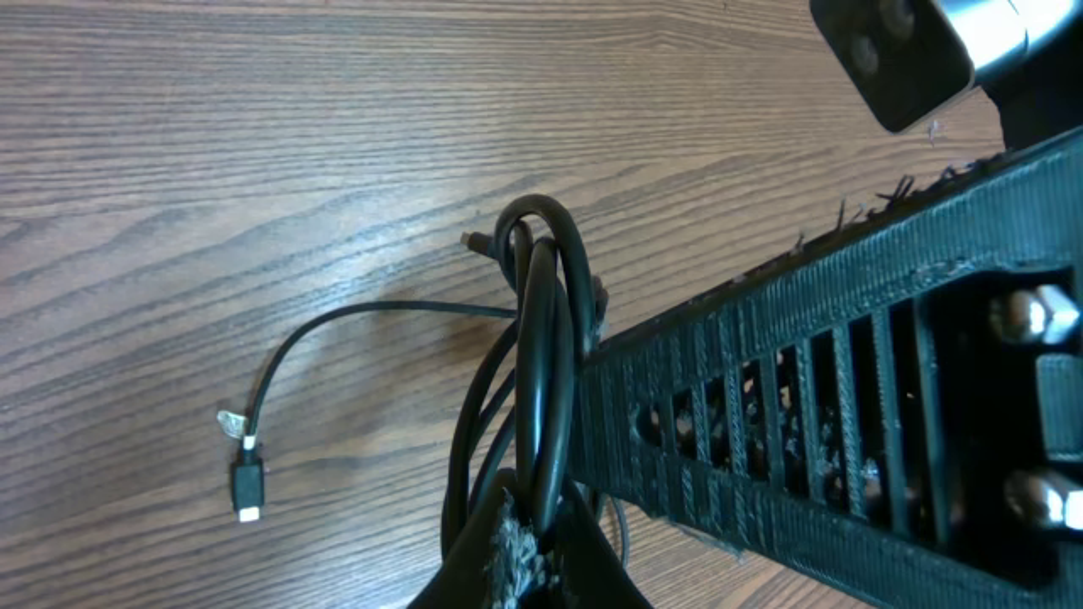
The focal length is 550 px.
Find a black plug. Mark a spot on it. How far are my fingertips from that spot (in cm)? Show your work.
Where the fingertips would meet: at (537, 500), depth ≈ 9.5 cm
Black plug: at (249, 464), depth ≈ 24.3 cm
Ahead = object depth - fingertip depth = 24.3 - 9.5 = 14.8 cm
Right of the fingertips ≈ -13.0 cm
Down from the fingertips ≈ 3.7 cm
Total distance = sqrt(ahead^2 + right^2 + down^2) = sqrt(14.8^2 + (-13.0)^2 + 3.7^2) = 20.0 cm
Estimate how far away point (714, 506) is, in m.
0.077
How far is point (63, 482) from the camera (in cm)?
21.8
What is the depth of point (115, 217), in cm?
23.4
